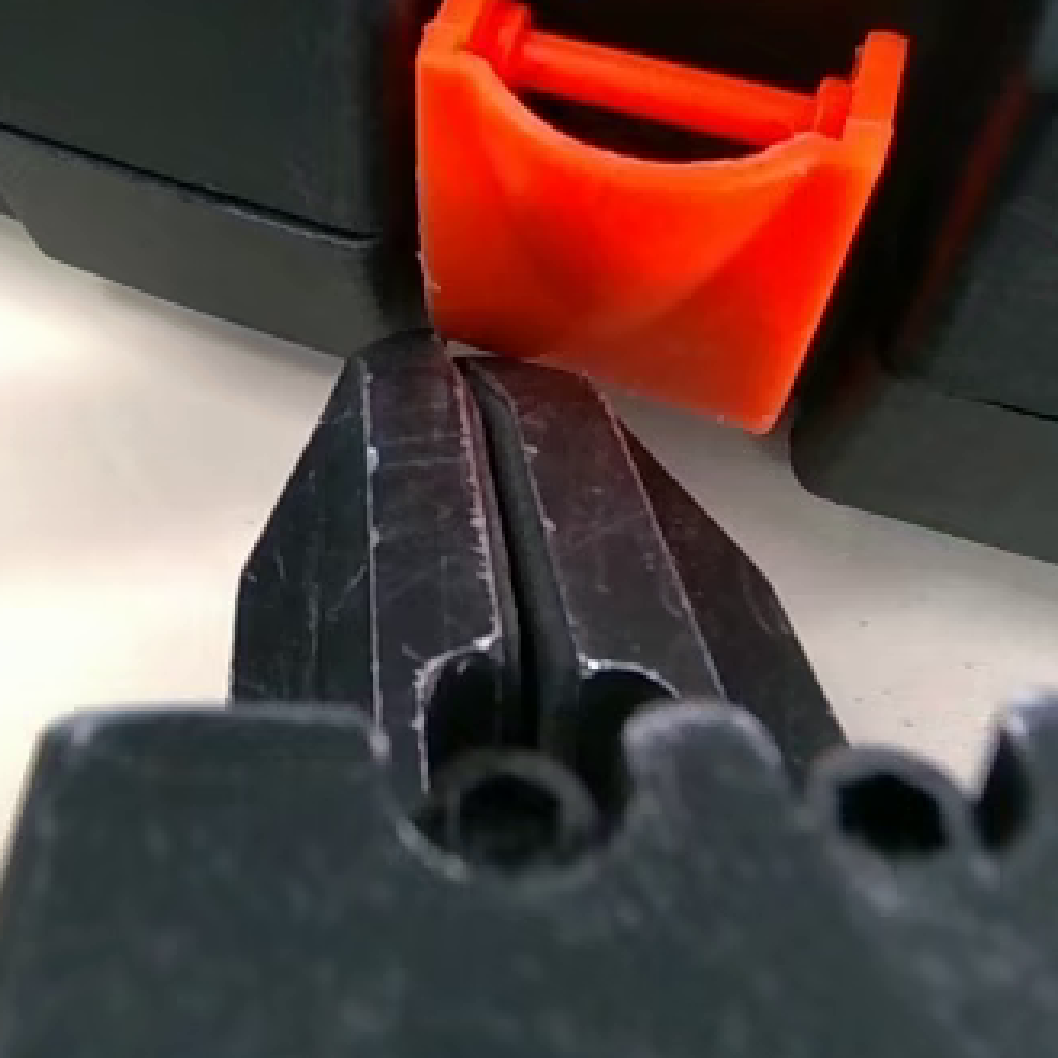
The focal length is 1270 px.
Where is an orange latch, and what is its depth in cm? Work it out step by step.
Position in the image: (657, 278)
Endpoints: (419, 145), (850, 237)
Apparent size = √((850 − 419)² + (237 − 145)²) = 441 px
True size ≈ 2.6 cm
Depth = focal length × true size ÷ apparent size = 1270 × 2.6 ÷ 441 = 7.5 cm
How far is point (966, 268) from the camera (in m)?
0.073
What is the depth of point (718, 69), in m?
0.078
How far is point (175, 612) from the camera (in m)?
0.115
